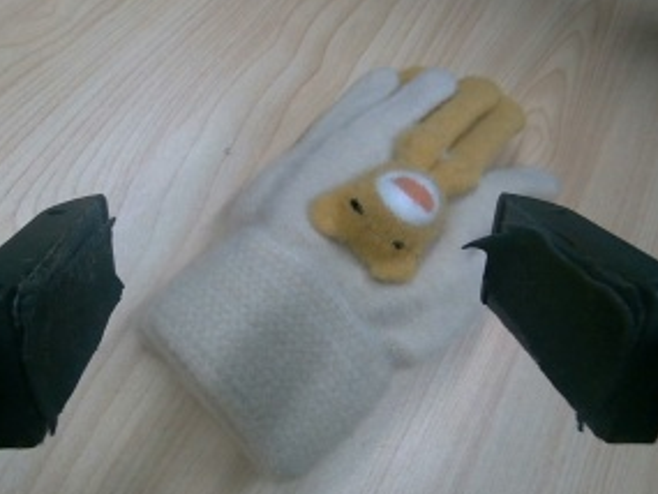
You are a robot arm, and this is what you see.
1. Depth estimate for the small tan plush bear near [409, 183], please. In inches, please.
6.4 inches
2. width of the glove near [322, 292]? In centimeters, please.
9.4 centimeters
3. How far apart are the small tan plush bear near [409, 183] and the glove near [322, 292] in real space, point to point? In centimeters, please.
4.5 centimeters
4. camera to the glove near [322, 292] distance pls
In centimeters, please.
16.0 centimeters
